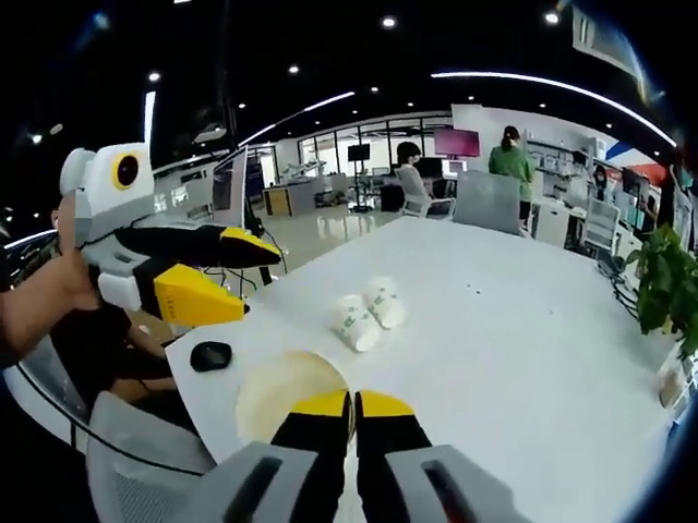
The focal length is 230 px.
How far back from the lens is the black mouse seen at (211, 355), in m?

0.364m

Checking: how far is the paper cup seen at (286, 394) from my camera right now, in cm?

13.2cm

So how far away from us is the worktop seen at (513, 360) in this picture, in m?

0.306m

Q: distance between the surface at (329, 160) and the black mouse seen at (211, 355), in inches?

225.5in

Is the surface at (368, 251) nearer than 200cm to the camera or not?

yes

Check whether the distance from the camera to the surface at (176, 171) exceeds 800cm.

no

